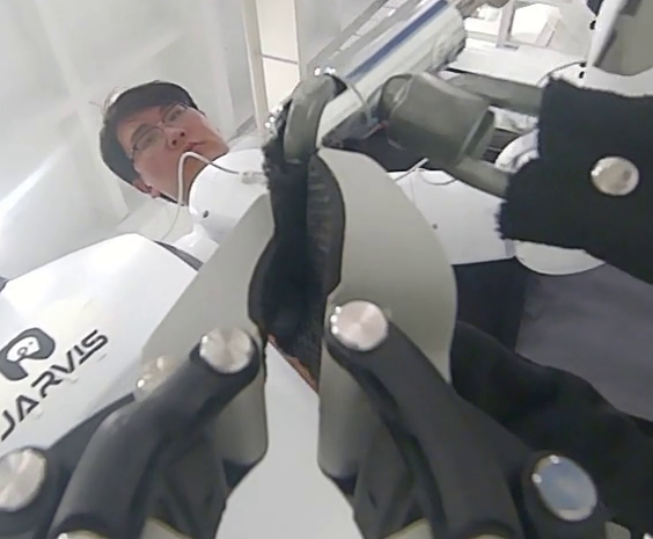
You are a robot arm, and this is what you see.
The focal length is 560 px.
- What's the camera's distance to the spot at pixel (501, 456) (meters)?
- 0.08 meters.
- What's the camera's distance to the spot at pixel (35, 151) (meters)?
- 3.90 meters.
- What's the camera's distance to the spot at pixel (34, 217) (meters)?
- 4.10 meters.
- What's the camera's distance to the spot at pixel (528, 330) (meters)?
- 0.72 meters.
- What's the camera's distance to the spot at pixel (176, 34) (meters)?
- 4.51 meters.
